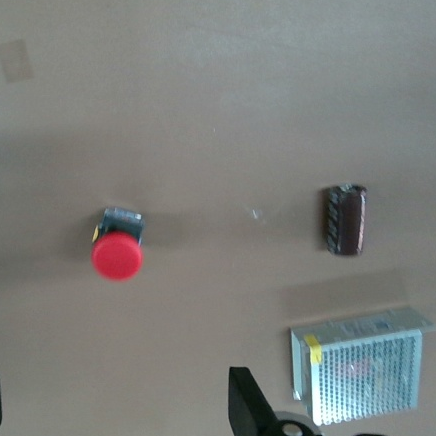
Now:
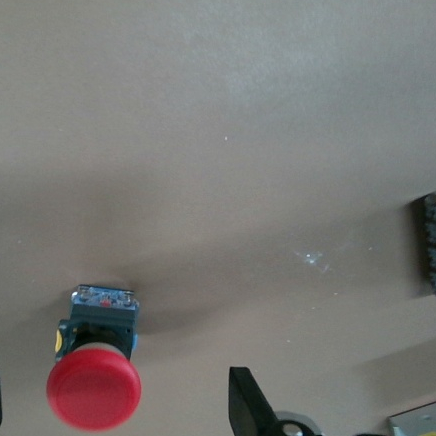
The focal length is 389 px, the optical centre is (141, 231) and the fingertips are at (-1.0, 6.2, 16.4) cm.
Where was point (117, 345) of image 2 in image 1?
[131, 238]
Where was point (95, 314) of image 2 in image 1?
[119, 222]
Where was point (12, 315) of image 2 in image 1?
[63, 219]
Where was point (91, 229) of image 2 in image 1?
[122, 172]
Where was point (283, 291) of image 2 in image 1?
[235, 232]
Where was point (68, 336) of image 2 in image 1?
[103, 229]
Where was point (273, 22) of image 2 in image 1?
[254, 64]
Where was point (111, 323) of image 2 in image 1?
[128, 229]
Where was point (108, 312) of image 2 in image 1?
[126, 222]
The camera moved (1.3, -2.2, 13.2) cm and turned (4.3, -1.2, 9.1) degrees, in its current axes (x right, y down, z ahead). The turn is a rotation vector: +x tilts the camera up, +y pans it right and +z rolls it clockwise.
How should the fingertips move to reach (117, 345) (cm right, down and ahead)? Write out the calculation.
In image 1: (131, 238)
Lens distortion: small
Without the rotation = (131, 238) rotated by (-4.3, 1.2, -9.1) degrees = (143, 268)
Parallax in y = 268 - 345 = -77 px
Pixels from centre = 268 - 231 = 37 px
Depth = (focal length * move down - pixels from centre * move ahead) / parallax = (389 * (-2.2) - 37 * 13.2) / (-77) = (-855.8 - 488.4) / (-77) = -1344.2 / (-77) = 17.5 cm
Right of the camera = (x - centre x) * depth / focal length = (117 - 141) * 17.5 / 389 = -1.1 cm
Down from the camera = (y - centre y) * depth / focal length = (345 - 231) * 17.5 / 389 = 5.1 cm
Offset = (right, down, depth) - fingertips = (-1.1, 5.1, 17.5) - (-1.0, 6.2, 16.4) = (-0.1, -1.1, 1.1) cm
Is that point where the fingertips would close? maybe
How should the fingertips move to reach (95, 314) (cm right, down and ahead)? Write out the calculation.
In image 1: (119, 222)
Lens distortion: small
Without the rotation = (119, 222) rotated by (-4.3, 1.2, -9.1) degrees = (128, 254)
Parallax in y = 254 - 314 = -60 px
Pixels from centre = 254 - 231 = 23 px
Depth = (focal length * move down - pixels from centre * move ahead) / parallax = (389 * (-2.2) - 23 * 13.2) / (-60) = (-855.8 - 303.6) / (-60) = -1159.4 / (-60) = 19.3 cm
Right of the camera = (x - centre x) * depth / focal length = (95 - 141) * 19.3 / 389 = -2.3 cm
Down from the camera = (y - centre y) * depth / focal length = (314 - 231) * 19.3 / 389 = 4.1 cm
Offset = (right, down, depth) - fingertips = (-2.3, 4.1, 19.3) - (-1.0, 6.2, 16.4) = (-1.3, -2.1, 2.9) cm
Is that point where the fingertips would close? no
